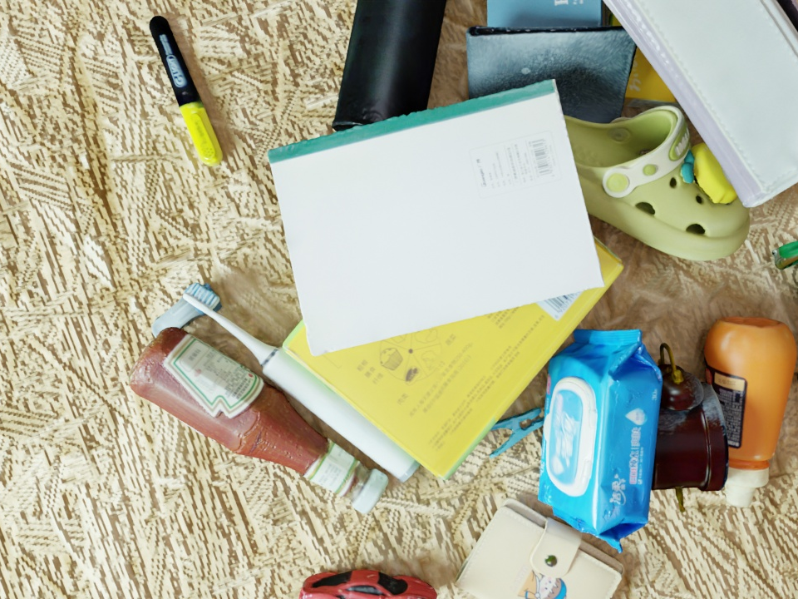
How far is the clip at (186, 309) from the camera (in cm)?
59.6
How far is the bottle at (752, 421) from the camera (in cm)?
59.6
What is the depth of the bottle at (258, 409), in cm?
58.1
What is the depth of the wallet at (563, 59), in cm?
56.5
